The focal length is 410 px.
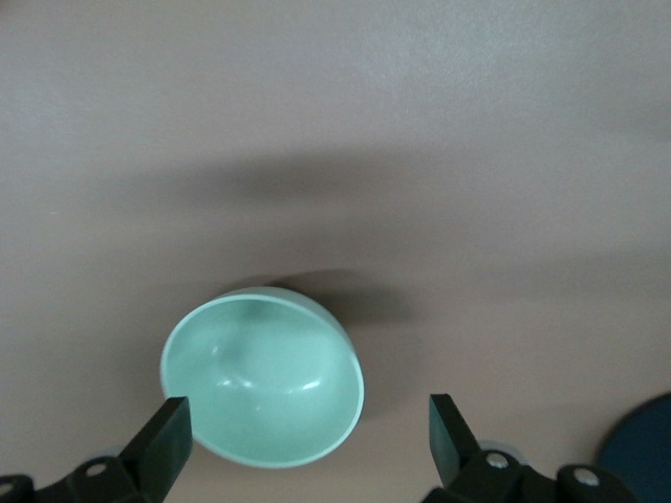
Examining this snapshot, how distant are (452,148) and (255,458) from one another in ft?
0.84

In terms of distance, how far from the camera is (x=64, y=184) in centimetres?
28.6

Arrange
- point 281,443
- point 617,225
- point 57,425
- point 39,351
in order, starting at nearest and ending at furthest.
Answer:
point 617,225, point 281,443, point 39,351, point 57,425

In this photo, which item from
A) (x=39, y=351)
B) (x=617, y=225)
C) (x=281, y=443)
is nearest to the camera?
(x=617, y=225)

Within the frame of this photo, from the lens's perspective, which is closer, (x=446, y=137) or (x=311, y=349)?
(x=446, y=137)

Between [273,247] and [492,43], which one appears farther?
[273,247]

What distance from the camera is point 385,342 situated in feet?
1.01

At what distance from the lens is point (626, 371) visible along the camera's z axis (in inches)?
11.75

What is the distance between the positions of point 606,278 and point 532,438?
0.471 ft

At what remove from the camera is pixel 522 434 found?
12.76 inches

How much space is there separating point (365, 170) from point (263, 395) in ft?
0.62

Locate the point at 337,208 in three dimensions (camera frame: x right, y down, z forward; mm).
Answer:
(-1, -31, 276)

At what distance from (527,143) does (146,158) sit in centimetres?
25.1

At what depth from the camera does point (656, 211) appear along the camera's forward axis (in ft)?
0.85

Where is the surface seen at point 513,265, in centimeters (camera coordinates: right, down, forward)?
(12.1, 0.9, 27.9)

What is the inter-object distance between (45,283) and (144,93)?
172 mm

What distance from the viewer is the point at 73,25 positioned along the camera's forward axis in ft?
0.82

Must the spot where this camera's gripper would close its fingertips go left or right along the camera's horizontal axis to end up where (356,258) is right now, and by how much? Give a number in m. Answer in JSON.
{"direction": "right", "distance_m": 0.024}

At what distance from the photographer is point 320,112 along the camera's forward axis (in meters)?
0.26

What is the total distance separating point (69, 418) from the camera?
0.36m

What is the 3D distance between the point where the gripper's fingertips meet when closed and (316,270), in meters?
0.14

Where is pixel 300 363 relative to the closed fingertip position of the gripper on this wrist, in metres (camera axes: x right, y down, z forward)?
(-0.018, 0.024, 0.145)

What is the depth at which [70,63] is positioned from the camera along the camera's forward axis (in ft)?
0.85

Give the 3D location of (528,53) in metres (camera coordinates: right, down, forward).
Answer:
(0.112, -0.117, 0.236)

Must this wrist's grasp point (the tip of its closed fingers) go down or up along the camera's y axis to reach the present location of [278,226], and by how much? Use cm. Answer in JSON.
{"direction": "up", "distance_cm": 7.8}

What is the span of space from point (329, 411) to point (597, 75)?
0.28 meters

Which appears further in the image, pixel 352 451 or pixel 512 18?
pixel 352 451
